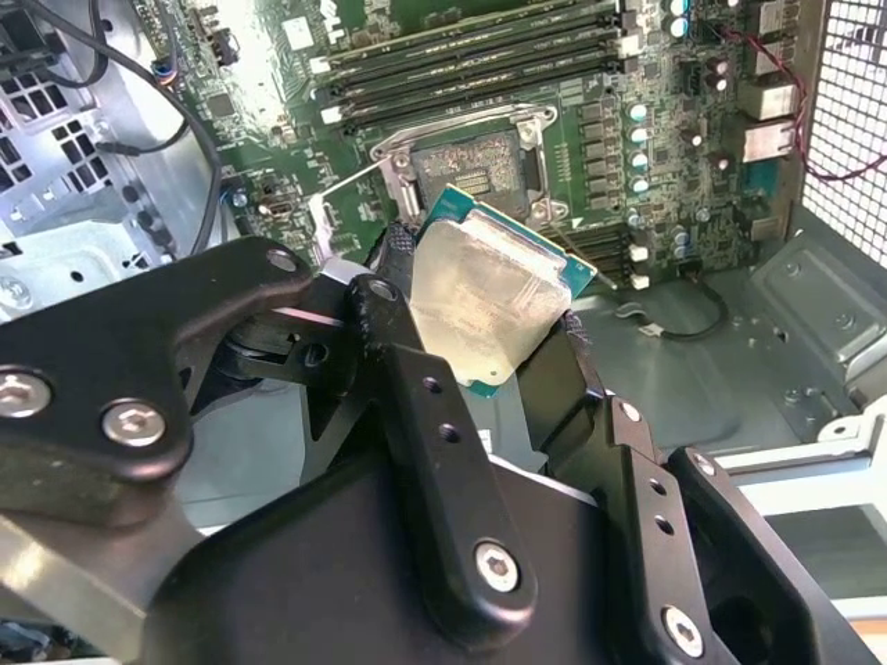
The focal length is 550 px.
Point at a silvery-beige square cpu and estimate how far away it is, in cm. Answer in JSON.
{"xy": [487, 298], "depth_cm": 14.0}
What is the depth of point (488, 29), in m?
0.265
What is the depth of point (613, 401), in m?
0.119
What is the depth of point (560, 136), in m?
0.296
